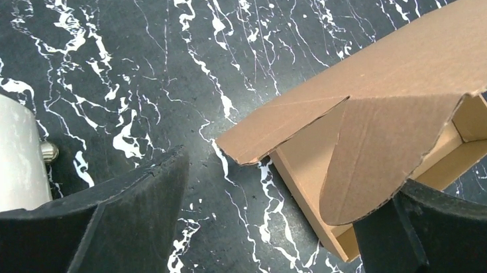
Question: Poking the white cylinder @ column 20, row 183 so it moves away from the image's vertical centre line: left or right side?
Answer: right

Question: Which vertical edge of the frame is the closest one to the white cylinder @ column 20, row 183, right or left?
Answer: left

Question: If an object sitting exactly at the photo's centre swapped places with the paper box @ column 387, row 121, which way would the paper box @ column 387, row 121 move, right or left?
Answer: left

